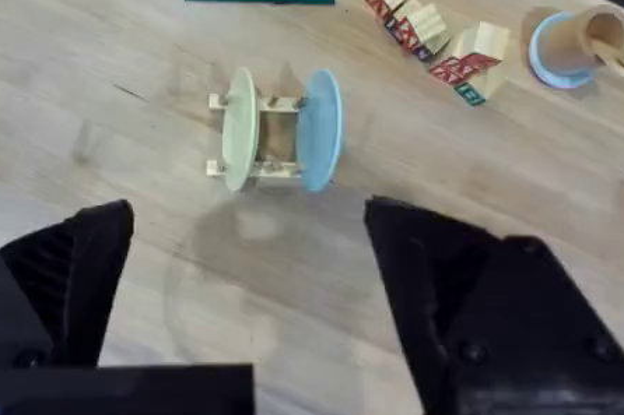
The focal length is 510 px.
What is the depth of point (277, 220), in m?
0.531
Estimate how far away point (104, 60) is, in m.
0.529
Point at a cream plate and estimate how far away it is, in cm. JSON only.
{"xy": [238, 127], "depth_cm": 47.4}
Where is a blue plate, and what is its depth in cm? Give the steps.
Location: (323, 127)
Opposite edges: (316, 191), (324, 68)
Span in pixels = sqrt((324 - 316)**2 + (191 - 68)**2) = 123 px
Real span ~ 11.0 cm
Depth = focal length * real span / span in pixels = 510 * 11.0 / 123 = 45.6 cm
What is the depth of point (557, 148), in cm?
55.6
